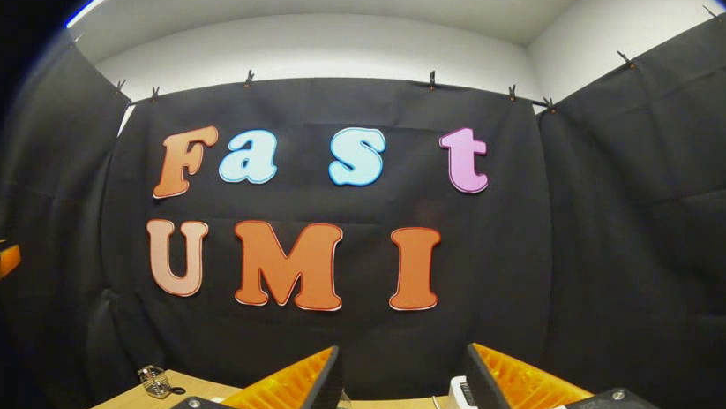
Is the surface at (539, 150) less than 540mm away from where the picture was taken? Answer: No
Is the surface at (455, 167) less than 2000mm away from where the picture was taken? Answer: Yes
Is the surface at (217, 362) less than 1700mm away from where the picture was taken? Answer: Yes
Is the surface at (342, 344) less than 400mm away from where the picture was taken? Answer: No
Is the surface at (257, 220) less than 500mm away from where the picture was taken? Answer: No
Is the surface at (395, 382) less than 2000mm away from where the picture was taken? Answer: Yes
